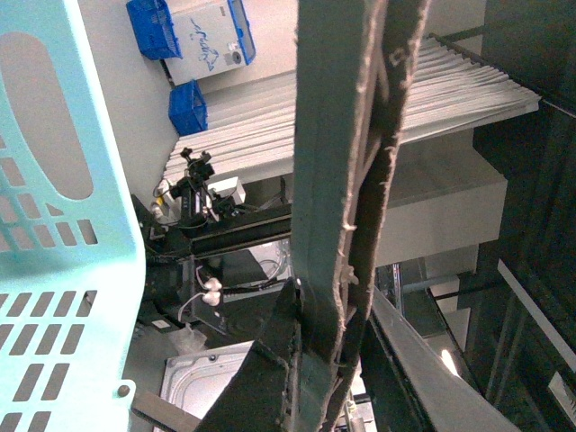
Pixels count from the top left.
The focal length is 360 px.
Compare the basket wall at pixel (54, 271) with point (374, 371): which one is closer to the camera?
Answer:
Point (374, 371)
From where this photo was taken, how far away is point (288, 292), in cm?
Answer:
8.3 centimeters
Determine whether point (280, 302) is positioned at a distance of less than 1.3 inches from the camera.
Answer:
No
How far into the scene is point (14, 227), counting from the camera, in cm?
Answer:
26.1 centimeters
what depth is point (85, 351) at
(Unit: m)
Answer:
0.238 meters
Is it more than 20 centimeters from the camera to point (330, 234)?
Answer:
No
